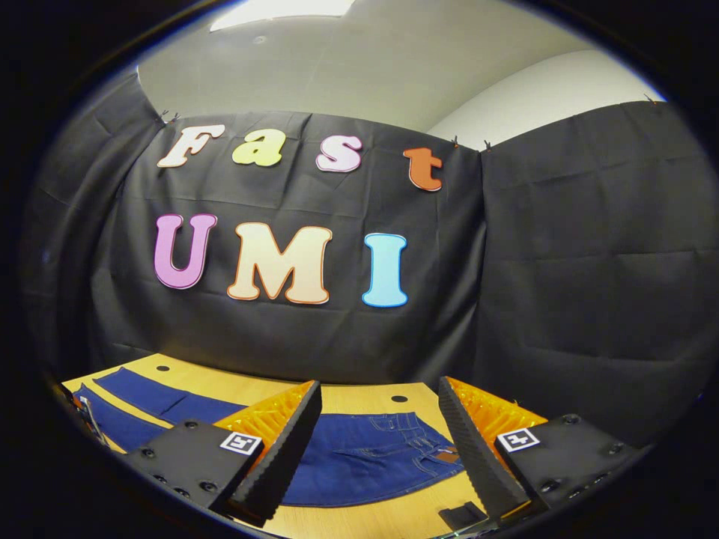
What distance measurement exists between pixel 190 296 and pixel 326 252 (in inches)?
21.92

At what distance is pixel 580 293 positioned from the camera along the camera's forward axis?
21.84 inches

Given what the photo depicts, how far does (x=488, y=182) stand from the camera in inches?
37.71

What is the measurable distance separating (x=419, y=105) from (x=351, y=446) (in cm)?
261.3

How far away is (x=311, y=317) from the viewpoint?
80.8cm

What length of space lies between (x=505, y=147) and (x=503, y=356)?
1104 mm

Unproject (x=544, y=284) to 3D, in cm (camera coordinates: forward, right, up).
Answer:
(70.1, 68.9, -5.8)

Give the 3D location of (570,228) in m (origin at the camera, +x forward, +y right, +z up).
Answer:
(0.602, 0.756, 0.178)

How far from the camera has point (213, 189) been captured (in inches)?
30.04

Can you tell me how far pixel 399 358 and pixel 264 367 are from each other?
0.52 m

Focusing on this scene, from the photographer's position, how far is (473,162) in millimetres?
1016

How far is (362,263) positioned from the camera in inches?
33.88

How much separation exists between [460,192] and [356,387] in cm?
103.1

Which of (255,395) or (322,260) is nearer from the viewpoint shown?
(255,395)

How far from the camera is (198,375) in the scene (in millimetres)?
619

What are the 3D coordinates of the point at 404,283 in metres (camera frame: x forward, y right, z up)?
(0.882, 0.167, -0.059)

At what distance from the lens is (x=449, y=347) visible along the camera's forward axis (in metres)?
0.93

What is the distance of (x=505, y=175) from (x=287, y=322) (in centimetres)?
115.4

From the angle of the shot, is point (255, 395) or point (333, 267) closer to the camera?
point (255, 395)

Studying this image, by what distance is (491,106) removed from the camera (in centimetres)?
114.2
